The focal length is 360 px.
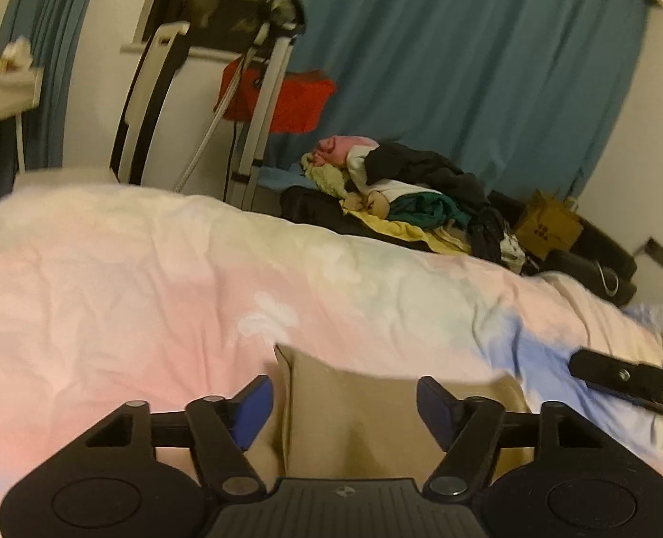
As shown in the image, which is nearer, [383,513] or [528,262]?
[383,513]

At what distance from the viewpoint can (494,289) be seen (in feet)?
1.691

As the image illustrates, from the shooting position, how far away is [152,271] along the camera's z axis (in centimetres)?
30.1

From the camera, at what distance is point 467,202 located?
116.2 cm

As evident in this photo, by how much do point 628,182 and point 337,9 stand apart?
5.501 feet

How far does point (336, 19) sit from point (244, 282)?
4.250 feet

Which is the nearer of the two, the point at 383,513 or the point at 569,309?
the point at 383,513

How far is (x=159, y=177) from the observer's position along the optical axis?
1.451 meters

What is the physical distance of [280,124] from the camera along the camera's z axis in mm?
1034

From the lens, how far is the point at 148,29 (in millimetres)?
1169

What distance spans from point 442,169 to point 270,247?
0.903 metres

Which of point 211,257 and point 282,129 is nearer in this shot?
point 211,257

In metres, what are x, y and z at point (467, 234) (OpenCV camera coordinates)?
(0.482, -0.127, 1.185)

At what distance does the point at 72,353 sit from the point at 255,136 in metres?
0.788

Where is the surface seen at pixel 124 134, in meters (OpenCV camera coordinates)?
(-0.760, -0.509, 1.070)

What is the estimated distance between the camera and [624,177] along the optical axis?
1389mm

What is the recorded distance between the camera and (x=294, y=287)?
0.358 meters

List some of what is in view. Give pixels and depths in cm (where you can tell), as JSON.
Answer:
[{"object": "garment steamer stand", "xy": [266, 86], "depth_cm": 80.4}, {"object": "beige garment", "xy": [366, 418]}]
